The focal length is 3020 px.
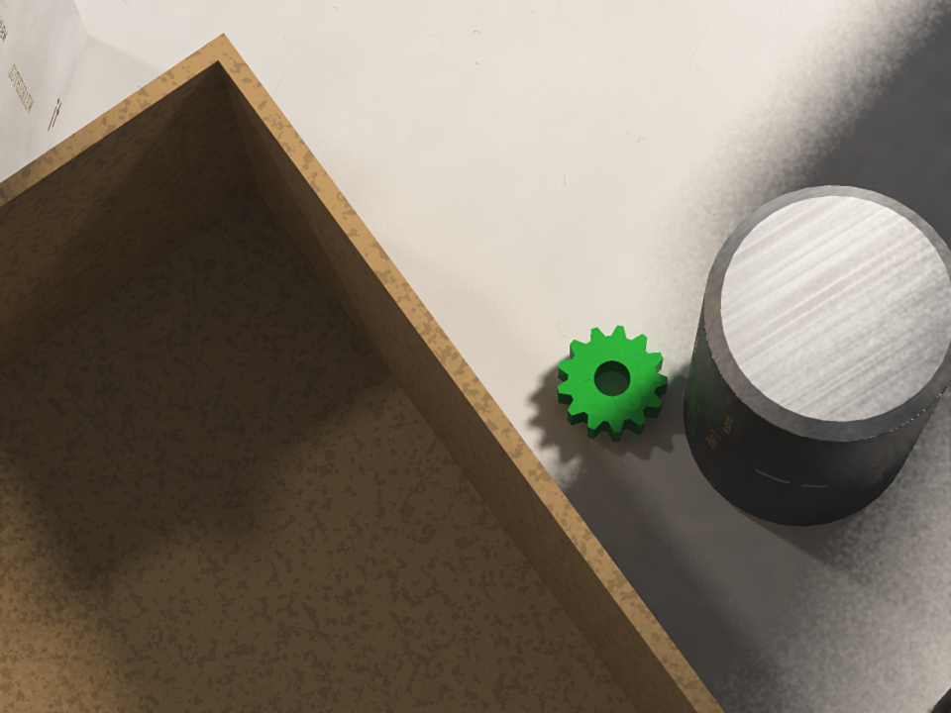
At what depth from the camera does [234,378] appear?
2.857ft

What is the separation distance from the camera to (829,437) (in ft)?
2.443

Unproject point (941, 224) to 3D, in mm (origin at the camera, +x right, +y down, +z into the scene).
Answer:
(136, -39, 880)

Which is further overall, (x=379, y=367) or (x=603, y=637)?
(x=379, y=367)

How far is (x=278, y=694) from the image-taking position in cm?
84.9

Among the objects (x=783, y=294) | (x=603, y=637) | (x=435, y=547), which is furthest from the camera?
(x=435, y=547)

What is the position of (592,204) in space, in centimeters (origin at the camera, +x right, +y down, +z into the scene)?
(3.4, -4.5, 88.4)

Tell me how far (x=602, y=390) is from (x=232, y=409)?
107 millimetres

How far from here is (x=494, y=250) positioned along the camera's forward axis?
2.892 feet

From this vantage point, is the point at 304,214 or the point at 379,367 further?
the point at 379,367

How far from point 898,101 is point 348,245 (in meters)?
0.204

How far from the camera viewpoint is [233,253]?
0.880 m

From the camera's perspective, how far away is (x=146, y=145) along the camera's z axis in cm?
79.0

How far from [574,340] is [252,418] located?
9.5cm

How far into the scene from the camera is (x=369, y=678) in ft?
2.786

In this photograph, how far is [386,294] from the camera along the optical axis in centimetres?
76.1

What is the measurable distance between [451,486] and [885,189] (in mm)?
155

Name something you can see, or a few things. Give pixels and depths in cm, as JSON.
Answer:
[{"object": "can", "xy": [818, 354], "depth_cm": 74.6}]
